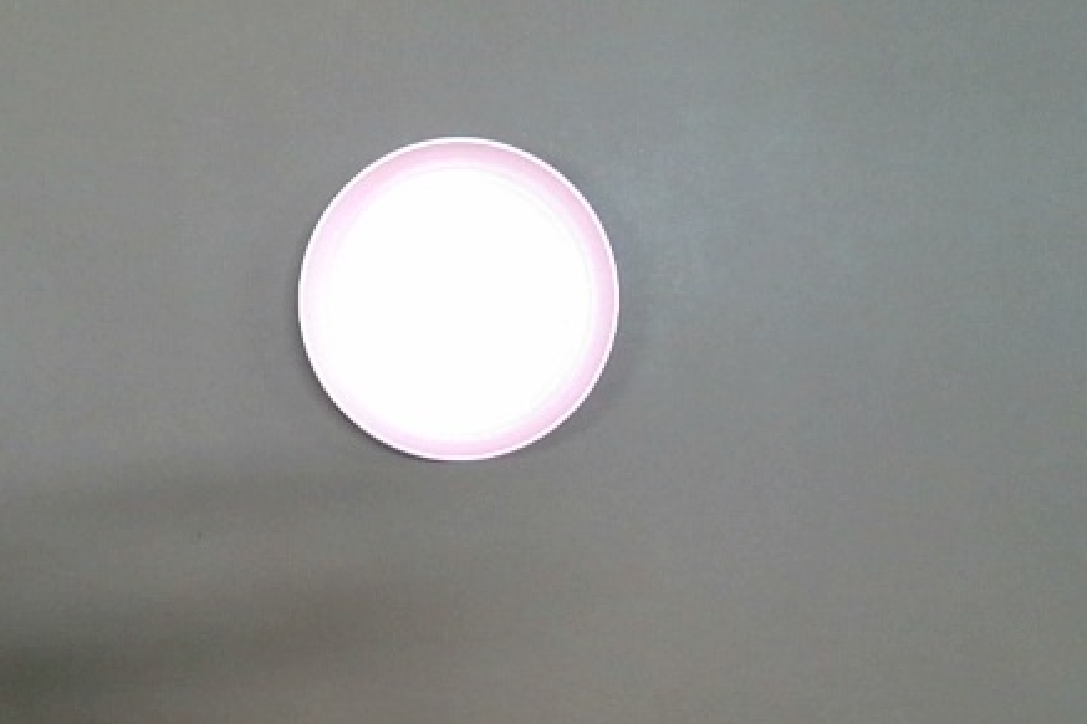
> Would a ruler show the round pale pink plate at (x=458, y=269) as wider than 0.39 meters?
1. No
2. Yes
1. No
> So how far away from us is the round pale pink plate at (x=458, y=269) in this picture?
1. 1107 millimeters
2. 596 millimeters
2. 596 millimeters
